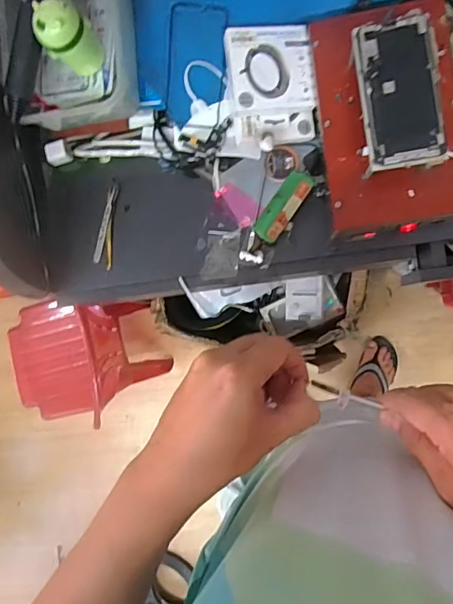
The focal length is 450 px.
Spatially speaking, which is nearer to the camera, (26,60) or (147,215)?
(26,60)

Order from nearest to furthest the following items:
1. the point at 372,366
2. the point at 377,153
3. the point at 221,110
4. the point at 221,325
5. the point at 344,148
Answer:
the point at 377,153, the point at 344,148, the point at 221,110, the point at 221,325, the point at 372,366

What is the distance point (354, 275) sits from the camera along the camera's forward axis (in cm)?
110.6

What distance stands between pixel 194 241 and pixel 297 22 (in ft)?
1.03

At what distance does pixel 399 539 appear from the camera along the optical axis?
0.837ft

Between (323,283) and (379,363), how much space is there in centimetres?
31.5

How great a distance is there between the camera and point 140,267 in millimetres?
678

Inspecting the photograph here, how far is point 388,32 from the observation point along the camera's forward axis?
49.0cm

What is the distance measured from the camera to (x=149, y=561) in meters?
0.32

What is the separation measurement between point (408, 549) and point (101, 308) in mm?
1010

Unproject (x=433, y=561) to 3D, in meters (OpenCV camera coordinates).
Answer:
(0.107, 0.134, 0.235)

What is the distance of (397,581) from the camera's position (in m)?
0.23

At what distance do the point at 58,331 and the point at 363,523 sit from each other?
106.8cm

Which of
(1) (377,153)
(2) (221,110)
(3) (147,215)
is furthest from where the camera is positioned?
(3) (147,215)

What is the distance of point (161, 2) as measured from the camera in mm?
567

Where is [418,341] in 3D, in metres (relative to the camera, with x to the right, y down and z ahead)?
(0.569, 0.117, 1.351)

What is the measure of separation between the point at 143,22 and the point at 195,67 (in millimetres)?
88

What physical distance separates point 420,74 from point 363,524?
1.504ft

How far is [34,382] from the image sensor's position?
118.3 centimetres

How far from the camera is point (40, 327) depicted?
1.18 metres

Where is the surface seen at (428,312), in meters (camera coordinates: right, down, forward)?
(0.588, 0.031, 1.324)

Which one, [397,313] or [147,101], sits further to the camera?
[397,313]

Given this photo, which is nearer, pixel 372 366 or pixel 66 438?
pixel 372 366
